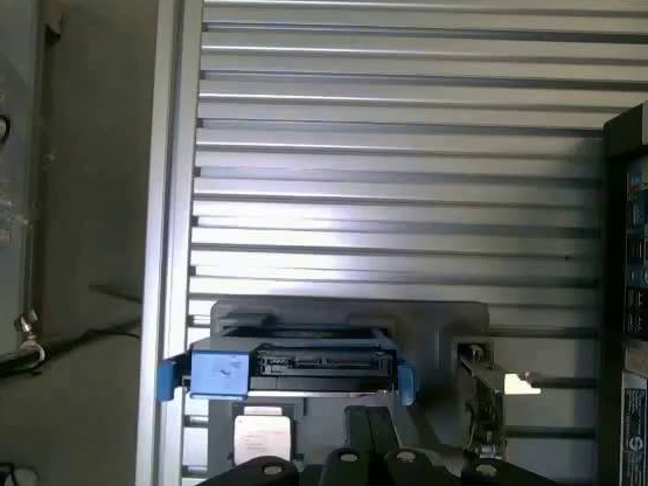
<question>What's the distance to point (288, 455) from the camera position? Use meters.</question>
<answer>Approximately 0.338 meters</answer>
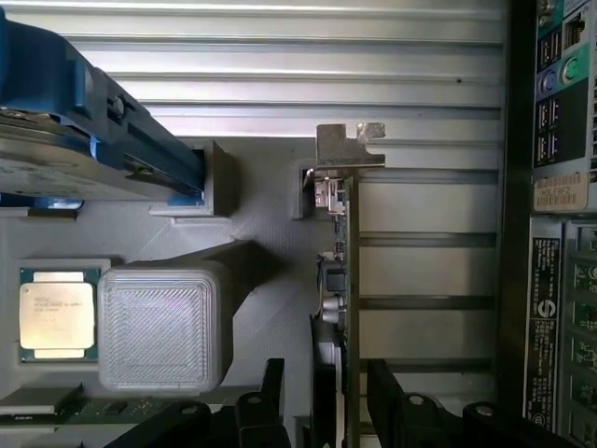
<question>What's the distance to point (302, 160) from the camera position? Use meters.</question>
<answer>Approximately 0.222 meters</answer>
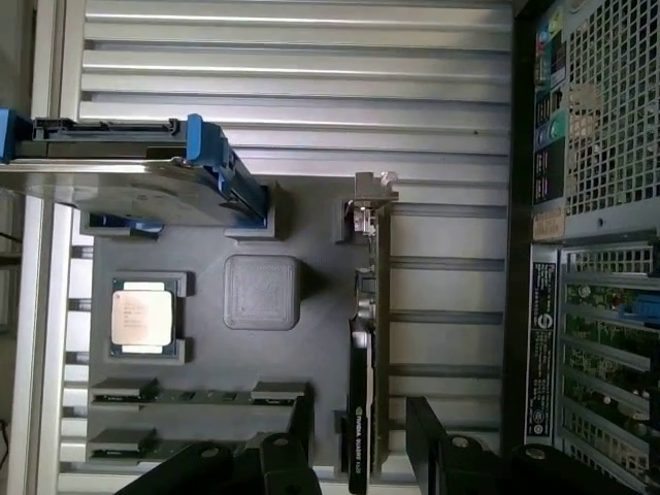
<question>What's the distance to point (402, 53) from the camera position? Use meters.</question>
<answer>Approximately 0.306 meters</answer>
